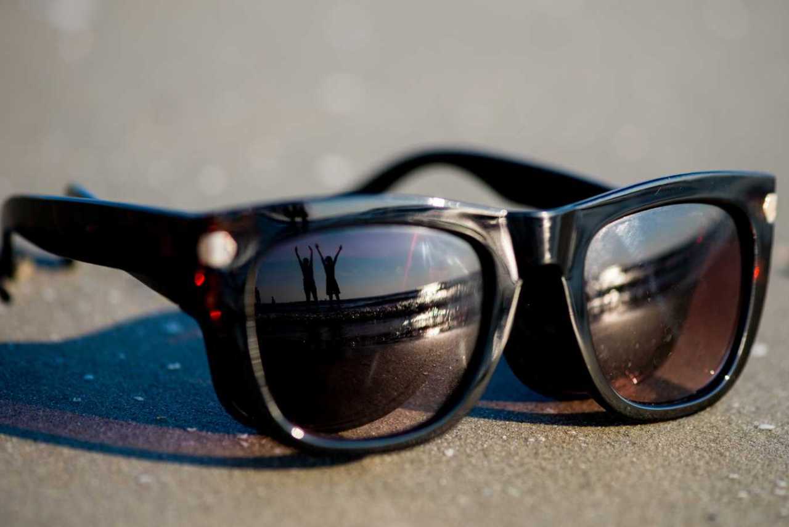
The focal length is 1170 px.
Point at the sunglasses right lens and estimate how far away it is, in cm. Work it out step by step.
Position in the image: (664, 300)
Edge pixels: (645, 402), (682, 203)
Apparent size = √((682 - 645)² + (402 - 203)²) = 202 px
Real size ≈ 4.4 cm
Depth = focal length × real size / apparent size = 1170 × 4.4 / 202 = 25.5 cm
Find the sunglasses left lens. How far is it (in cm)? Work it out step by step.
Position in the image: (367, 326)
Edge pixels: (264, 371), (481, 276)
Apparent size = √((481 - 264)² + (371 - 276)²) = 237 px
Real size ≈ 4.7 cm
Depth = focal length × real size / apparent size = 1170 × 4.7 / 237 = 23.2 cm
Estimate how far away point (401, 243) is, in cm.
22.9
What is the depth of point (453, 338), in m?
0.24
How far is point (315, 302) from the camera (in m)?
0.23
